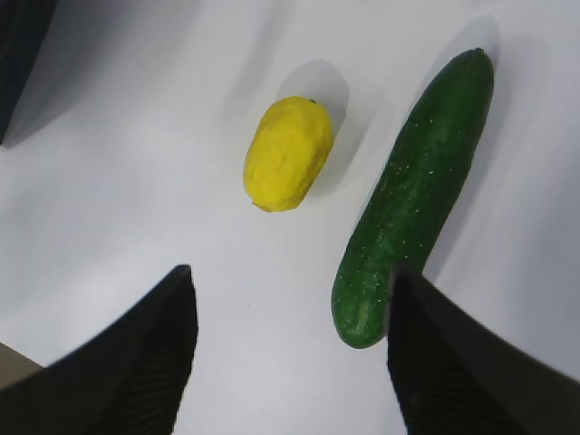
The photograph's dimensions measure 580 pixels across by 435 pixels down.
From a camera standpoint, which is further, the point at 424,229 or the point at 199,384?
the point at 199,384

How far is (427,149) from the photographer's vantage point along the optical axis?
0.757 ft

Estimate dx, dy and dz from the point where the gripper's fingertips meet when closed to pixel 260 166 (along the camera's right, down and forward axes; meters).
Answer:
(-0.016, -0.044, 0.121)

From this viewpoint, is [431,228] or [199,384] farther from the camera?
[199,384]

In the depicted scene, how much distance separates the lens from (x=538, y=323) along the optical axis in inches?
10.67

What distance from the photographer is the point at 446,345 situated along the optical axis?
80 mm

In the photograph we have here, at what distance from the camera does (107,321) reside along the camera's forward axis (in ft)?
1.070

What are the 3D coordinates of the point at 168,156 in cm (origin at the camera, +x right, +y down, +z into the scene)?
(-8.3, -3.0, 29.9)

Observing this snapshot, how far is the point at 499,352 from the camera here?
0.077m

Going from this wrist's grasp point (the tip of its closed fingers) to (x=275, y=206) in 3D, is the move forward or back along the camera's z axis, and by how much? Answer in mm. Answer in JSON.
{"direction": "forward", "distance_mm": 129}

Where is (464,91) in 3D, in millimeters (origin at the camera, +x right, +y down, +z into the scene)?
(87, -56, 226)

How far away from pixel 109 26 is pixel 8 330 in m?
0.239

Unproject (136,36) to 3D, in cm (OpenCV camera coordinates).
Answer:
(-10.1, -10.7, 29.1)

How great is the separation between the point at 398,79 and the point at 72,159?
0.738 ft

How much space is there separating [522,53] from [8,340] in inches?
15.98

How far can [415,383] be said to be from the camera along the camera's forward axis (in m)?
0.098

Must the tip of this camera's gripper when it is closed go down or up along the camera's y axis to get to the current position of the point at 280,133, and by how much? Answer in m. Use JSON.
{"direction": "up", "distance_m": 0.061}

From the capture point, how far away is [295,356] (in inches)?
11.95

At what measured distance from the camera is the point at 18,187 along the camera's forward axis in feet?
1.061

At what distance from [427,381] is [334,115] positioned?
0.205 m

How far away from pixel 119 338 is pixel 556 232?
0.846ft

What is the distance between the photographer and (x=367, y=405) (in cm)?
29.9

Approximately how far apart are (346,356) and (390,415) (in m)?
0.048

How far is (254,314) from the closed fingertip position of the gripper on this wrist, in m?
0.193
